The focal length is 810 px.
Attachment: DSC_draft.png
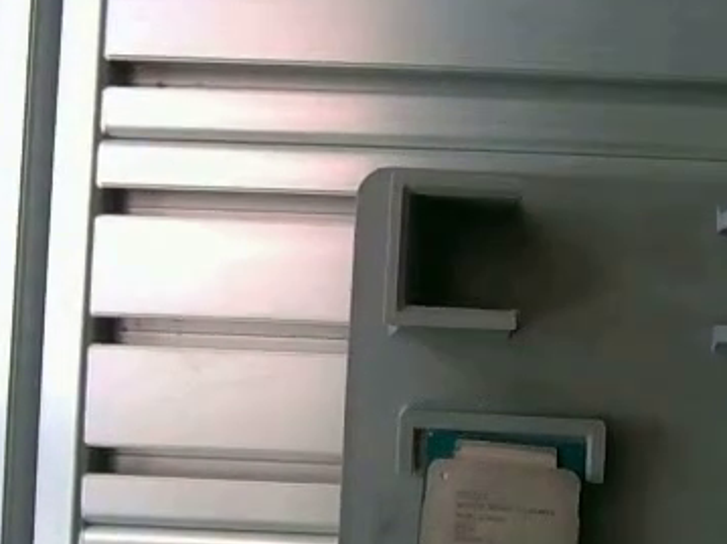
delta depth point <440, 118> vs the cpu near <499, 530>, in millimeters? About 33 millimeters further away.
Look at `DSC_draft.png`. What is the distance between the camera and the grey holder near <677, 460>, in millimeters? About 224 millimeters from the camera.
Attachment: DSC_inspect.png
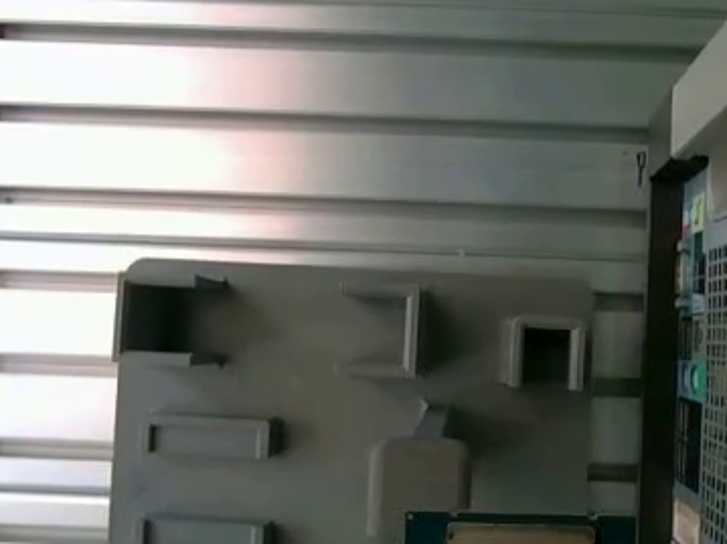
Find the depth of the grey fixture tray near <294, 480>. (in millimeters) About 371 millimeters.
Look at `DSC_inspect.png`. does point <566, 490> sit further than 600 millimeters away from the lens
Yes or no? No
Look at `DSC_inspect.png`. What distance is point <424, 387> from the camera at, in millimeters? Somewhere near 367 millimeters.
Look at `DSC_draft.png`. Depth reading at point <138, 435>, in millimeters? 254 millimeters from the camera.
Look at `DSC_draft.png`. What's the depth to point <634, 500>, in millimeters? Looks like 225 millimeters.
